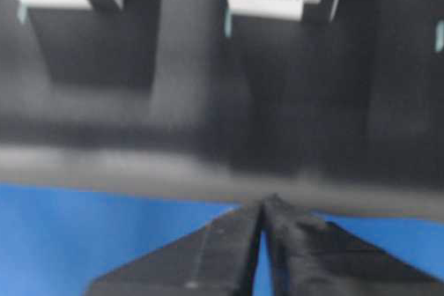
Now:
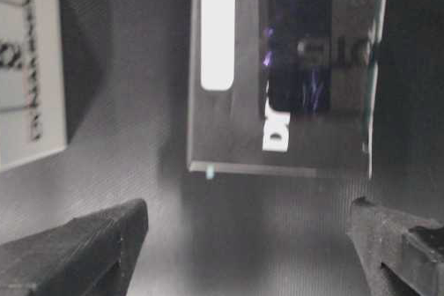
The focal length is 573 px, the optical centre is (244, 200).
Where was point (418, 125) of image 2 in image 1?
[386, 3]
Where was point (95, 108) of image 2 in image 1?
out of view
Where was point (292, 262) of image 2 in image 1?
[286, 105]
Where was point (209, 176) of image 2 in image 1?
[226, 33]
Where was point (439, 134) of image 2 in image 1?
[402, 10]
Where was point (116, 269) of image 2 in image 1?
on the gripper
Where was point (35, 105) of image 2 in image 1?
out of view
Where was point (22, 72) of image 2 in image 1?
out of view
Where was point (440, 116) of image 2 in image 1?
out of view
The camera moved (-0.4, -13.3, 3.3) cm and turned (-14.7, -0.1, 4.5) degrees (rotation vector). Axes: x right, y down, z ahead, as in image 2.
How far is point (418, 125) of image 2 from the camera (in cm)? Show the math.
Same point in image 1: (386, 3)
Lens distortion: small
With the camera's turn undone = (386, 3) rotated by (14.7, 0.1, -4.5) degrees = (382, -195)
Disparity in y = -195 − 125 = -320 px
Pixels from centre = -195 − 200 = -395 px
Depth = (focal length × move down − pixels from centre × move ahead) / disparity = (573 × (-13.3) − (-395) × 3.3) / (-320) = (-7620.9 − (-1303.5)) / (-320) = -6317.4 / (-320) = 19.7 cm
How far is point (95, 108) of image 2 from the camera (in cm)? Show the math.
Same point in image 1: out of view, so can't triangulate
Depth ≈ 20.1 cm
